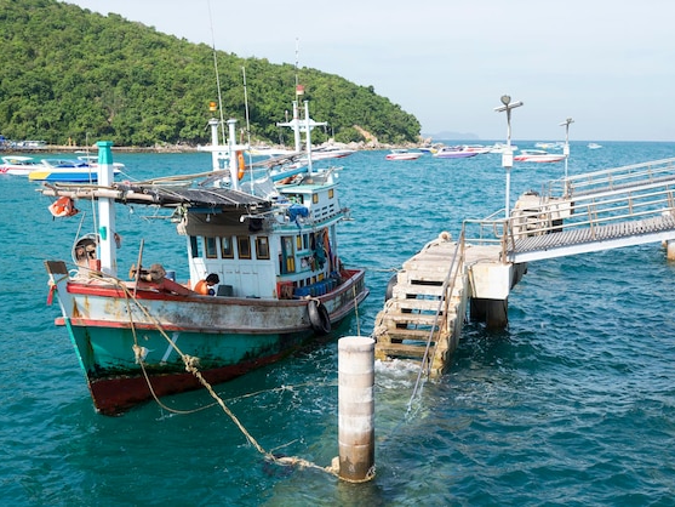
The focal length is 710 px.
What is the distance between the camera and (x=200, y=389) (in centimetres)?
1730

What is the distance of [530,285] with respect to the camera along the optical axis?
28.0 meters

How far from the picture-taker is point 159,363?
53.7 ft

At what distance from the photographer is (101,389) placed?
15796 millimetres

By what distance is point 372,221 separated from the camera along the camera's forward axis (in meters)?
48.4

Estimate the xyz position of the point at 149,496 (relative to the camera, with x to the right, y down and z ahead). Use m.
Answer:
(-3.33, 4.31, 12.73)

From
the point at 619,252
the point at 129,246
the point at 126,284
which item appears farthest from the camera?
the point at 129,246

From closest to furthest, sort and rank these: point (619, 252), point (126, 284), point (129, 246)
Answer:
1. point (126, 284)
2. point (619, 252)
3. point (129, 246)

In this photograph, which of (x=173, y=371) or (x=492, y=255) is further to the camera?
(x=492, y=255)

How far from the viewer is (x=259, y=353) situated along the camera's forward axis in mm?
18598

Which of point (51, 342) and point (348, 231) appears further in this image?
point (348, 231)

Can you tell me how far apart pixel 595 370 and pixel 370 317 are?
811 cm

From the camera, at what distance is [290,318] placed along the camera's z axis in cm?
1925

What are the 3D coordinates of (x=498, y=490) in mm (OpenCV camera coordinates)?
(2834, 4165, 12477)

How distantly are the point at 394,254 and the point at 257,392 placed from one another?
61.8ft

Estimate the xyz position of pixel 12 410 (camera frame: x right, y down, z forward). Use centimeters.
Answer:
(-749, 362, 1663)

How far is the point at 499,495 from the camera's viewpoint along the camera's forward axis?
40.4 feet

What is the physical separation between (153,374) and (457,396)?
22.9 ft

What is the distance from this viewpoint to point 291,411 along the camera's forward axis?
52.9ft

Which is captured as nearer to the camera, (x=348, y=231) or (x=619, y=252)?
(x=619, y=252)

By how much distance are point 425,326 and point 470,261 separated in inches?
130

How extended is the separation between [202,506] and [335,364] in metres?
7.28

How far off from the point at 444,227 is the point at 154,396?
31283 millimetres
